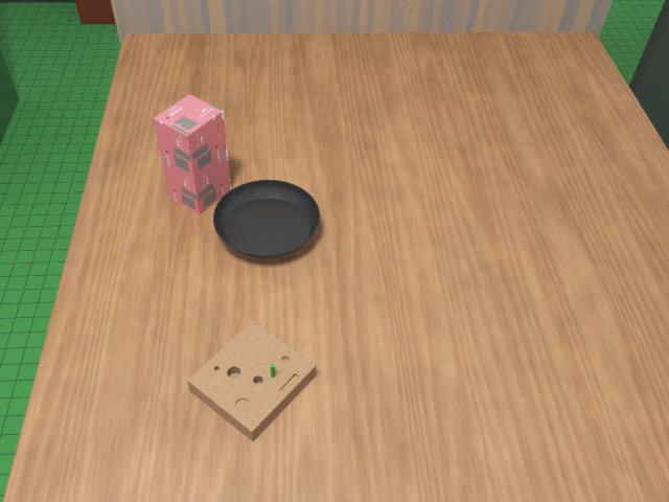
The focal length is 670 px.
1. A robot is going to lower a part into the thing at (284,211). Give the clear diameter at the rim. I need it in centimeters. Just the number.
13.1
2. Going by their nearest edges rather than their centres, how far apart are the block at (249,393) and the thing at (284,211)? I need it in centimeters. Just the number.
9.1
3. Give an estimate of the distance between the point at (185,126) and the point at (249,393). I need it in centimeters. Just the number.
32.7
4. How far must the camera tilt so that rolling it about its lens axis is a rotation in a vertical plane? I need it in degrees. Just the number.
48
